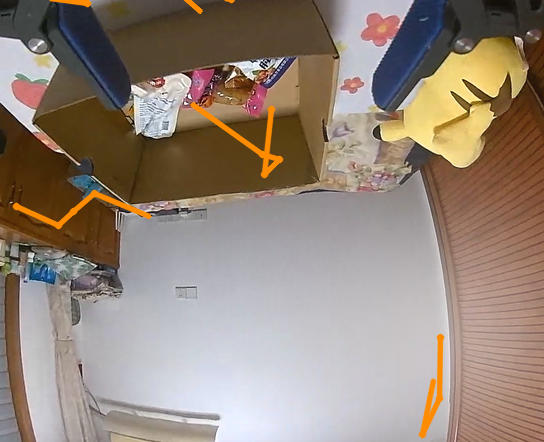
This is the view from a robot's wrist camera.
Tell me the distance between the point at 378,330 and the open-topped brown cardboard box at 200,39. 2.102 m
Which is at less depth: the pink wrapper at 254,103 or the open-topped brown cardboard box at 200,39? The open-topped brown cardboard box
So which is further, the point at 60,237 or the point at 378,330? The point at 378,330
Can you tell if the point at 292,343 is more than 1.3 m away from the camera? Yes
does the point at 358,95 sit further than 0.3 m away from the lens Yes
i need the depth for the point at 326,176 1.325 m
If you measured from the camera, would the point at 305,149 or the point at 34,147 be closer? The point at 305,149
